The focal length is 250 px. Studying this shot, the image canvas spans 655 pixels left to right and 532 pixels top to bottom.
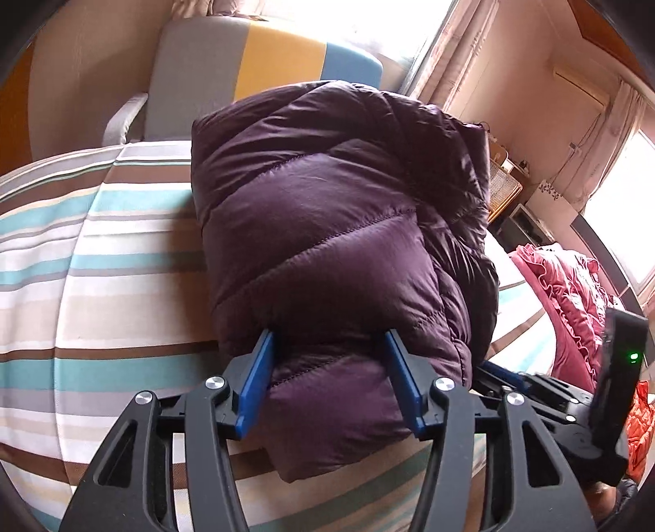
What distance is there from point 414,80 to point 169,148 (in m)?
1.686

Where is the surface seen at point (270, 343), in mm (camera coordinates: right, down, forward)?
(-24, 31, 109)

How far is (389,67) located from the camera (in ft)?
3.782

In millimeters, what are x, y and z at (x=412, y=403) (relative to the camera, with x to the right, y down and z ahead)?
(30, 43, 74)

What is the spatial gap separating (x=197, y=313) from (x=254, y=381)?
9.6cm

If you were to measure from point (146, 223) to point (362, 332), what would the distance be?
212 millimetres

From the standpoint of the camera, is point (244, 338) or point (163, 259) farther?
point (163, 259)

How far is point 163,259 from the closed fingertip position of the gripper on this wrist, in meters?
0.145

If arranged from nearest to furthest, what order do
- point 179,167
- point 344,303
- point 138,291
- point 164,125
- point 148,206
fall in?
point 344,303, point 138,291, point 148,206, point 179,167, point 164,125

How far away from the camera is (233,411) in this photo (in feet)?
0.223

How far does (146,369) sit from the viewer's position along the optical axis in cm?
11.9

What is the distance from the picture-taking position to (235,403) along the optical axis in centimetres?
7.2

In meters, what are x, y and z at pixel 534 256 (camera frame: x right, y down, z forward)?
(1.102, -0.095, 0.986)

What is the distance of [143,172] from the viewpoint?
0.231 metres

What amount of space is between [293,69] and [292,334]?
1122 millimetres

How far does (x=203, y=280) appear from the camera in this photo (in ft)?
0.582

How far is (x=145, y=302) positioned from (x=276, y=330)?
109mm

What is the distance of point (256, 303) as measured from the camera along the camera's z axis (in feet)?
0.384

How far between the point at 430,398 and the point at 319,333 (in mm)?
59

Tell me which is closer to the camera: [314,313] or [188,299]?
[314,313]

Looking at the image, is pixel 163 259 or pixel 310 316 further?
pixel 163 259

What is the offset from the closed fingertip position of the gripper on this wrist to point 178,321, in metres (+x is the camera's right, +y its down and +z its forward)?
(-0.099, -0.004, 0.018)

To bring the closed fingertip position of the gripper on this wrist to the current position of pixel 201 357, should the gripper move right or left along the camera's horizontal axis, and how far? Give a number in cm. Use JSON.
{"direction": "left", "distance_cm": 7.7}

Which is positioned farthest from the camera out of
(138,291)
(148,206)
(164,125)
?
(164,125)

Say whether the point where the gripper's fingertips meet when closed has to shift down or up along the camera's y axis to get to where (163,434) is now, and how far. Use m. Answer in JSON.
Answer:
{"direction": "down", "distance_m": 0.020}

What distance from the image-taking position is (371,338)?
0.117 metres

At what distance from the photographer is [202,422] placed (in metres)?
0.057
